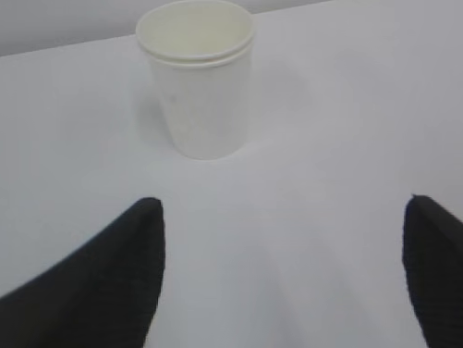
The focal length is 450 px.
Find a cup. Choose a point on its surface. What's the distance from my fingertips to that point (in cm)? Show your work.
Where the fingertips would meet: at (286, 245), depth: about 12.0 cm
Cup: at (195, 42), depth: about 30.3 cm
Forward = object depth - fingertip depth = 30.3 - 12.0 = 18.3 cm
Right of the fingertips: about -5.7 cm
Down from the fingertips: about -8.1 cm
Distance = sqrt(forward^2 + right^2 + down^2) = sqrt(18.3^2 + (-5.7)^2 + (-8.1)^2) = 20.8 cm
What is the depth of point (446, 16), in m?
0.466
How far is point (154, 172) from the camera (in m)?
0.296
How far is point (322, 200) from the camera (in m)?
0.275
